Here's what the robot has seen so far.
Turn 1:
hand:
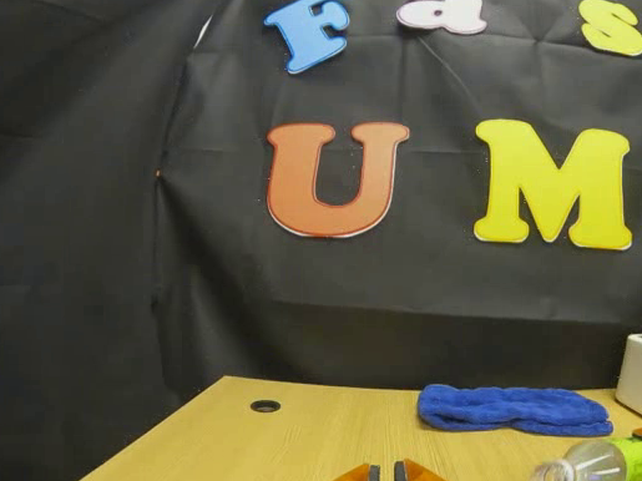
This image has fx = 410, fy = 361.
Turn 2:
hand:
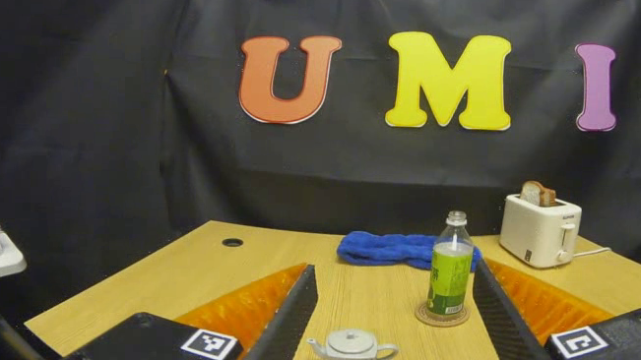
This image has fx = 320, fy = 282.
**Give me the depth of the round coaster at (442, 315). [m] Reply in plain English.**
From the viewpoint of this photo, the round coaster at (442, 315) is 0.410 metres away.

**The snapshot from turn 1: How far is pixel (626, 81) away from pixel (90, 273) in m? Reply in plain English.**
Going straight from pixel (626, 81) to pixel (90, 273) covers 1.258 metres.

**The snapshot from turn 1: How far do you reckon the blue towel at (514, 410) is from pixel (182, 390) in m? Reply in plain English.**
In the real scene, the blue towel at (514, 410) and pixel (182, 390) are separated by 0.702 metres, point to point.

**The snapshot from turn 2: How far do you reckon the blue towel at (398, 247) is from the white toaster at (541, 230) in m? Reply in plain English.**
The Euclidean distance from the blue towel at (398, 247) to the white toaster at (541, 230) measures 0.311 metres.

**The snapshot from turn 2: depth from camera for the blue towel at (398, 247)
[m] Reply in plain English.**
The blue towel at (398, 247) lies at roughly 0.670 metres from the camera.

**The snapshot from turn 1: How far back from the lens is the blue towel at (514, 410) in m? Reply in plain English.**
In camera coordinates, the blue towel at (514, 410) has a depth of 0.510 metres.

